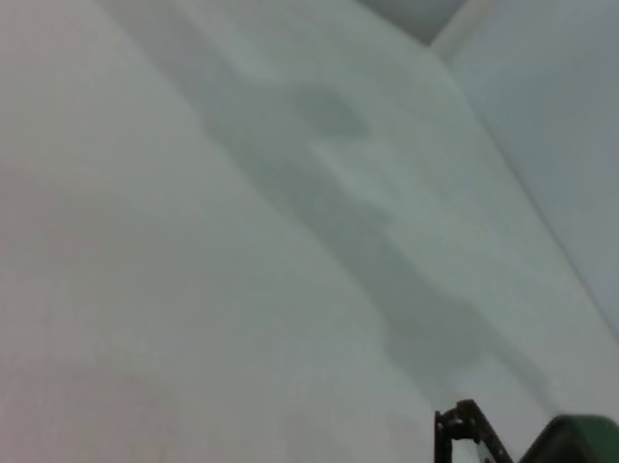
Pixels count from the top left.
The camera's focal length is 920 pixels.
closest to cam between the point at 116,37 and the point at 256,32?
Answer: The point at 116,37
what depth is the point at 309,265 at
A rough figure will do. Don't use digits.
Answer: Thirty-five centimetres
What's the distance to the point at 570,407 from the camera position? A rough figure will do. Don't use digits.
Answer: Forty-one centimetres
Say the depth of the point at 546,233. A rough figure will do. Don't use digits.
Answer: Fifty-seven centimetres
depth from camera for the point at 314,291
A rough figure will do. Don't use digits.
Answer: Thirty-four centimetres
